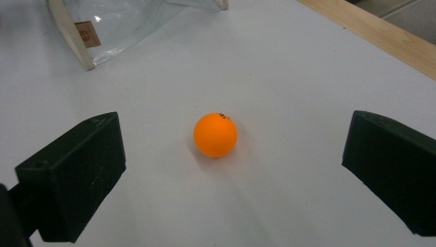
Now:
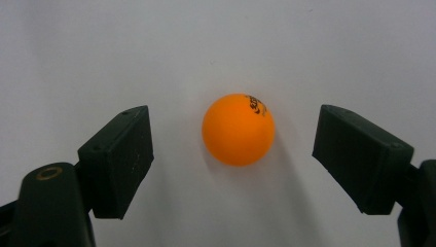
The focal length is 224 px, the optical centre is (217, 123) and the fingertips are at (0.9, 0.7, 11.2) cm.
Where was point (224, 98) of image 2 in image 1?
[206, 115]
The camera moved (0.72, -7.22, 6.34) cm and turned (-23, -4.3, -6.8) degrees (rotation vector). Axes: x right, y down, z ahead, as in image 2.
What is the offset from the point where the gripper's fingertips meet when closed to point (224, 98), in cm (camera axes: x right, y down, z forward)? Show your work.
Match in image 1: (206, 115)
Lens distortion: small
Without the rotation = (206, 115) rotated by (23, 4.3, 6.8) degrees = (230, 18)
Parallax in y = 18 − 98 = -80 px
Pixels from centre = 18 − 123 = -105 px
Depth = (focal length × move down − pixels from centre × move ahead) / parallax = (224 × (-7.22) − (-105) × 6.34) / (-80) = (-1617.28 − (-665.7)) / (-80) = -951.58 / (-80) = 11.9 cm
Right of the camera = (x − centre x) × depth / focal length = (224 − 217) × 11.9 / 224 = 0.4 cm
Down from the camera = (y − centre y) × depth / focal length = (98 − 123) × 11.9 / 224 = -1.3 cm
From the fingertips = (right, down, depth) − fingertips = (0.4, -1.3, 11.9) − (0.9, 0.7, 11.2) = (-0.5, -2.0, 0.7) cm
Between the fingers? maybe
